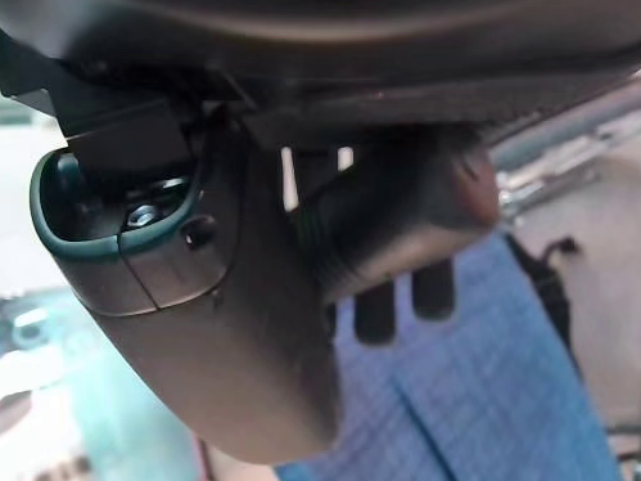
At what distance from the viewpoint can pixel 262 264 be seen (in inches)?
2.37

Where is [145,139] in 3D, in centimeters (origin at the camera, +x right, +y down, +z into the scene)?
(-2.2, -1.3, 5.1)

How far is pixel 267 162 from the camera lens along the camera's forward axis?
0.068 meters

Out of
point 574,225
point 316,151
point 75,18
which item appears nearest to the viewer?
point 75,18

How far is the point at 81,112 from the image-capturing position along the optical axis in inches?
2.01

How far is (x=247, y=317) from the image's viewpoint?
5.8 cm

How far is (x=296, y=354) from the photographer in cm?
6.9

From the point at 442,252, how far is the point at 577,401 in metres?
0.368

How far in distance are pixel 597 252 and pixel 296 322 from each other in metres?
0.761

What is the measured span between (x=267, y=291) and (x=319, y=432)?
0.039 m

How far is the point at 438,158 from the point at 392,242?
0.017 m

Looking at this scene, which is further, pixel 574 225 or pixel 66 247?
pixel 574 225

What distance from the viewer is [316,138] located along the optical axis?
0.076 meters

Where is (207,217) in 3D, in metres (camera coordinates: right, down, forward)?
(-0.015, -0.003, 0.052)

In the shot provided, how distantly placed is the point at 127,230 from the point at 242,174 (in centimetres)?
1.8

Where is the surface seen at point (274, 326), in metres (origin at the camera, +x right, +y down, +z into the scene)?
(-0.008, 0.014, 0.063)

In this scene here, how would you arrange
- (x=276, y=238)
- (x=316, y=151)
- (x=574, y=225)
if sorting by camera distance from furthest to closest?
(x=574, y=225) > (x=316, y=151) > (x=276, y=238)

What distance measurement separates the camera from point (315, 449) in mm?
82

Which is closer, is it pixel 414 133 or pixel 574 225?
pixel 414 133

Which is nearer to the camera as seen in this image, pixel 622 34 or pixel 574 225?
pixel 622 34

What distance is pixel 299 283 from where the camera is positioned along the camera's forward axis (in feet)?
0.230

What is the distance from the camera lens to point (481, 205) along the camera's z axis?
7.1 centimetres

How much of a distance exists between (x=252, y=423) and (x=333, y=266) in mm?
35
